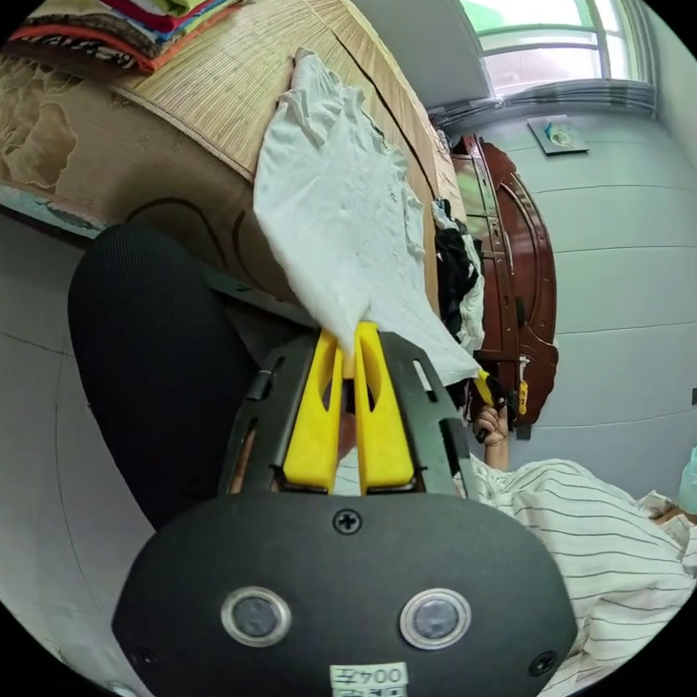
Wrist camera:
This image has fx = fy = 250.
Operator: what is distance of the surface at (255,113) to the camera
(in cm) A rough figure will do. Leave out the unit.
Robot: 30
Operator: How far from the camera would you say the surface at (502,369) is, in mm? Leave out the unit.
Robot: 1776
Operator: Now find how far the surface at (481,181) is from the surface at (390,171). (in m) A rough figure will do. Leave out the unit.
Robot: 2.07
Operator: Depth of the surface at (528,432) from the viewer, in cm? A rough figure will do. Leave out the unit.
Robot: 179
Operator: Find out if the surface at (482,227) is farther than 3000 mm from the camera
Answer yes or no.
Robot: no
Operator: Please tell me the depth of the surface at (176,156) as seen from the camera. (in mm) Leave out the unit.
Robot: 234
